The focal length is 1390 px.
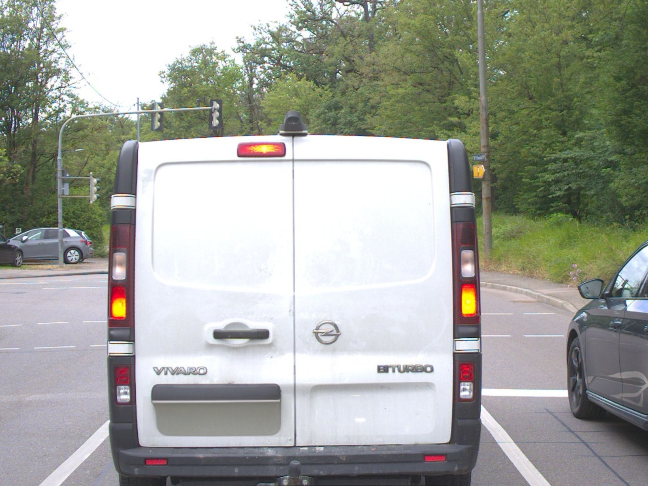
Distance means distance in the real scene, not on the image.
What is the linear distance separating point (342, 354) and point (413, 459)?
1.93 feet

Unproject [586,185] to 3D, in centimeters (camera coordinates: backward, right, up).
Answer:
(-4155, 788, 172)

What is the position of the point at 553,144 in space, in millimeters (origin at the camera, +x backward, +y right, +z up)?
(-43226, 7165, 3044)

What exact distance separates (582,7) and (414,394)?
127 feet

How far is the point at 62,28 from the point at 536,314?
48.7 metres

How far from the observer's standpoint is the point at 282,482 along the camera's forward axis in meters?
6.46

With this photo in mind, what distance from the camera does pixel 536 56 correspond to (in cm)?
4299

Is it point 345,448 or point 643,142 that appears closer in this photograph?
point 345,448

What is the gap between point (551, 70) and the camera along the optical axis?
4428 cm

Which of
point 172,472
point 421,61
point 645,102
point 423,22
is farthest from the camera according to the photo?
point 421,61

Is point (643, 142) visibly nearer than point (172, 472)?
No

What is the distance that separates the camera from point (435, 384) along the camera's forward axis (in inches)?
259

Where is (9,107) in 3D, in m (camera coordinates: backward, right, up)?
(-67.18, -15.17, 6.52)

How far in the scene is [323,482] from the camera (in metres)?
6.50

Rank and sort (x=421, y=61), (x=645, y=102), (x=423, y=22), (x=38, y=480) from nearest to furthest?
(x=38, y=480)
(x=645, y=102)
(x=423, y=22)
(x=421, y=61)

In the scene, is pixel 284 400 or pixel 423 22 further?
pixel 423 22

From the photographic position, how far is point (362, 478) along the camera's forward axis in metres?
6.45

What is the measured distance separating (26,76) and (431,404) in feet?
207

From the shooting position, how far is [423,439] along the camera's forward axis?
6599 millimetres

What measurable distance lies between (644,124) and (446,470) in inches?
1153

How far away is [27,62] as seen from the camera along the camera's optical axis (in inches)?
2693

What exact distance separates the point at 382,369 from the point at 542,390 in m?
6.39

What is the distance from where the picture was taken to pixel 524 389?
12.8 metres
